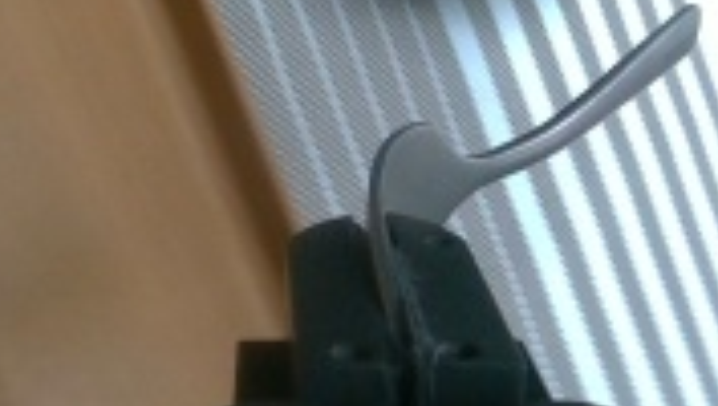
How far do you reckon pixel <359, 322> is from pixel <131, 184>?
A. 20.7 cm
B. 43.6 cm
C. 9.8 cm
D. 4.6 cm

C

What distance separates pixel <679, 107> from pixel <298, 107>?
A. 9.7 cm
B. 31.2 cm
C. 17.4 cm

C

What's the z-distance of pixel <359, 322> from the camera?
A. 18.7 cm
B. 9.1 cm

B

